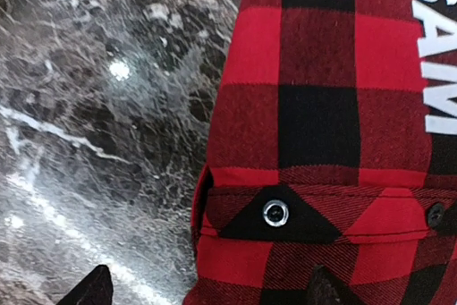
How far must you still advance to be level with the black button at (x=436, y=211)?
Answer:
1.1 inches.
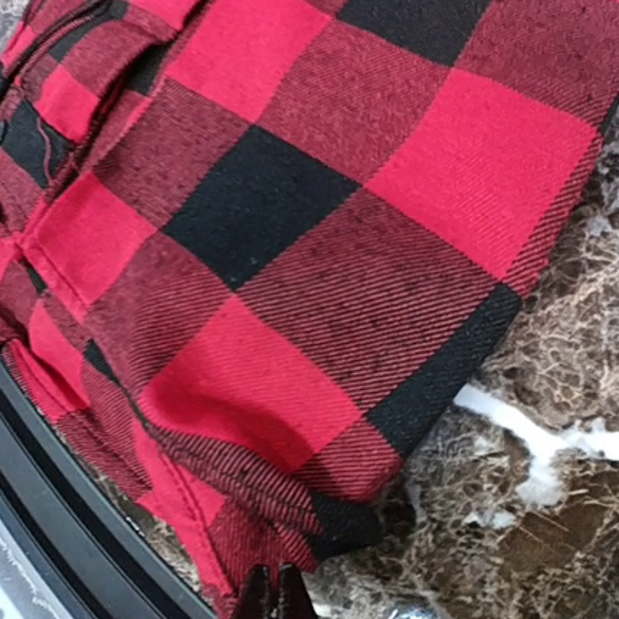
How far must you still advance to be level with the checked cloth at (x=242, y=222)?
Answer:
2.2 inches.
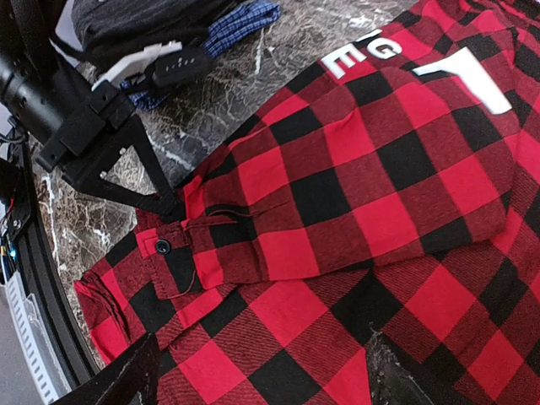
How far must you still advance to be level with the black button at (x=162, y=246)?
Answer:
4.7 inches.
